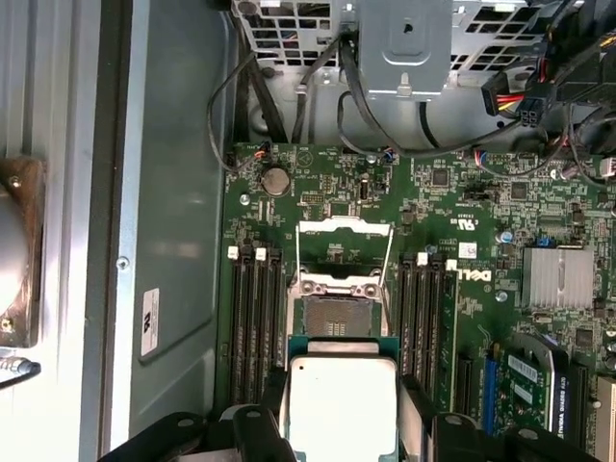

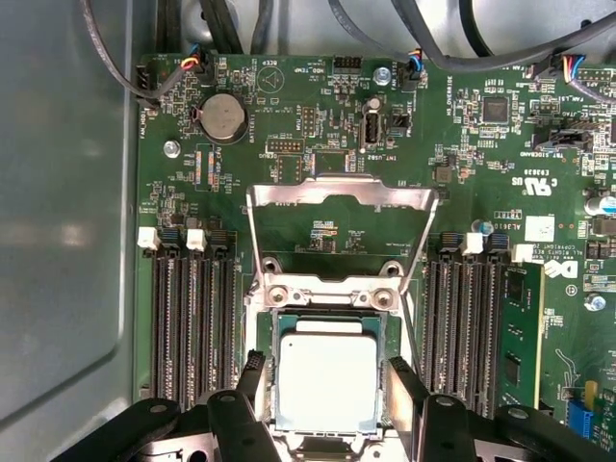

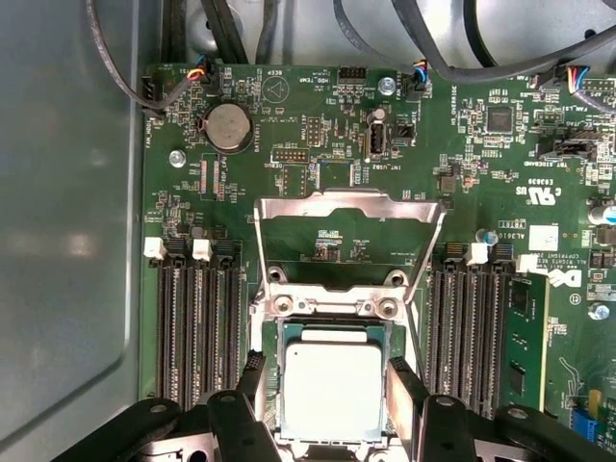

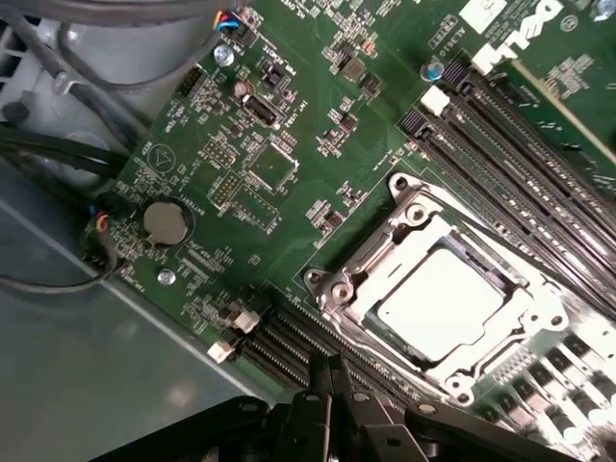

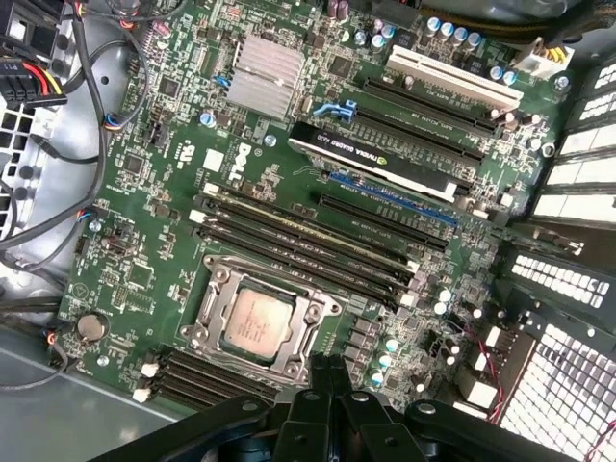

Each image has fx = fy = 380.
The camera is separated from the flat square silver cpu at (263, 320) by 0.271 meters.
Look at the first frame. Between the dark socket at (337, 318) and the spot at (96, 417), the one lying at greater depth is the dark socket at (337, 318).
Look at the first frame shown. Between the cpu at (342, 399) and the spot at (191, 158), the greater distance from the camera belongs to the spot at (191, 158).
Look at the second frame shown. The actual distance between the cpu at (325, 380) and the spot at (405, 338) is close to 0.042 meters.
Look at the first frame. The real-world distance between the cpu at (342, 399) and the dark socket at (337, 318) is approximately 0.140 meters.
